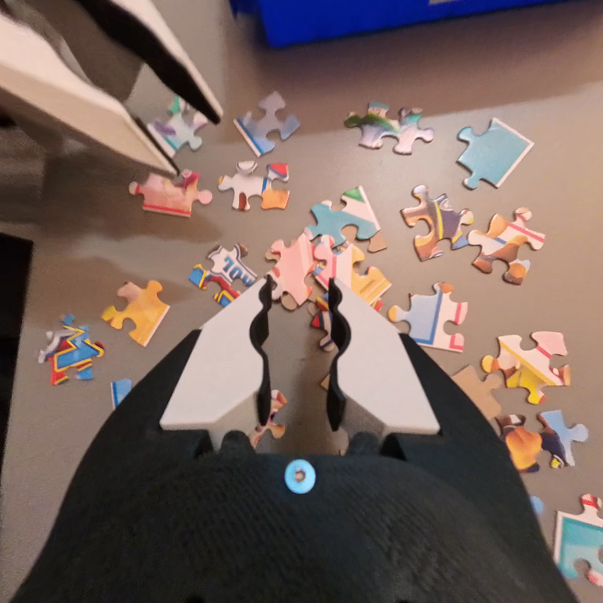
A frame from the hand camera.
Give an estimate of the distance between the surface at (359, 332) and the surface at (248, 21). 25.7 centimeters
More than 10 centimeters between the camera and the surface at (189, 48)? yep
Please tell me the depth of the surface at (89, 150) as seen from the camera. 19.5 centimeters
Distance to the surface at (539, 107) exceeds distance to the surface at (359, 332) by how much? 8.1 centimeters
